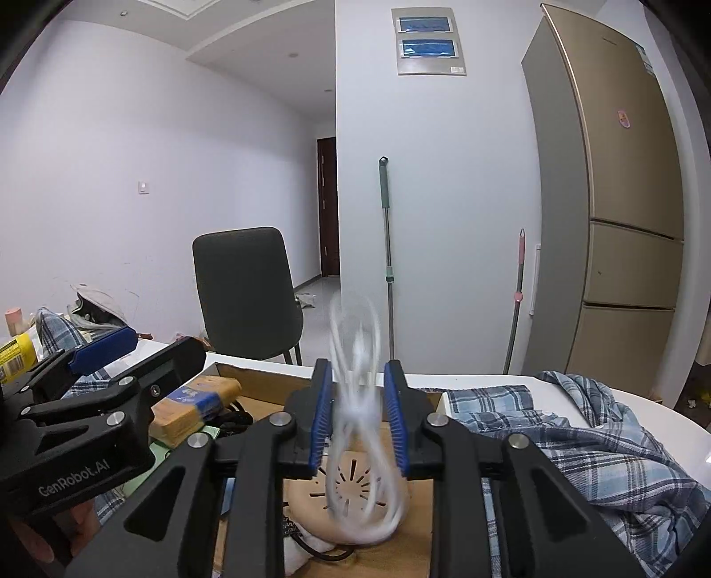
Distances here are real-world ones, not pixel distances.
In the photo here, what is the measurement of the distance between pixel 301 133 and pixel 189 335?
9.777ft

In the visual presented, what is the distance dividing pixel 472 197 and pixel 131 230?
194.6cm

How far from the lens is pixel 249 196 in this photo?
2470 millimetres

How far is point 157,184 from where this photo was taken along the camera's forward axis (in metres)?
1.41

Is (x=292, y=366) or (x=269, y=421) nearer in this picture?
(x=269, y=421)

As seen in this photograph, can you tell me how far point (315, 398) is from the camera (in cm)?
9.0

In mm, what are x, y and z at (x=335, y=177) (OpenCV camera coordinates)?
(-277, -1791, 3809)

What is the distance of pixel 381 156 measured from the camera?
1.13m

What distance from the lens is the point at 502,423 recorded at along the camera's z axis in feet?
0.71

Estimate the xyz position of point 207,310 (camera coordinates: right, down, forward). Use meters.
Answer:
(-0.577, 0.053, 0.967)

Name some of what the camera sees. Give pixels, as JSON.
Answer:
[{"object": "plaid shirt", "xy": [578, 449]}, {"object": "coiled white cable", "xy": [360, 418]}]

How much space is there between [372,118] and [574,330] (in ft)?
3.98

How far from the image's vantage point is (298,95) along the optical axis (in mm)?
2575

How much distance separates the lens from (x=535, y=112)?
801mm

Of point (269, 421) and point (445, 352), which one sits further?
point (445, 352)

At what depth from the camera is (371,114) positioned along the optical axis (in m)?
1.08

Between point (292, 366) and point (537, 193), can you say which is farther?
point (537, 193)

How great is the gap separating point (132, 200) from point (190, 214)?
555 millimetres
